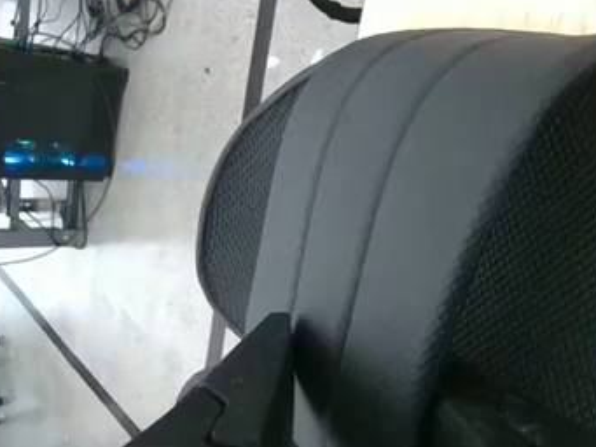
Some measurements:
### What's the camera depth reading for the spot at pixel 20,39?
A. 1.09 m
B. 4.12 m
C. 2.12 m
C

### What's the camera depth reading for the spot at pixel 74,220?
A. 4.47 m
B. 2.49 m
B

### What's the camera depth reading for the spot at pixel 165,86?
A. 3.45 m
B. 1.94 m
B

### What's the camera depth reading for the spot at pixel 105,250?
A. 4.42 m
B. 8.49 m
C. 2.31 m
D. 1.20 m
C

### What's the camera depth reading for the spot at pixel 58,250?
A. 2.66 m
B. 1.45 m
A

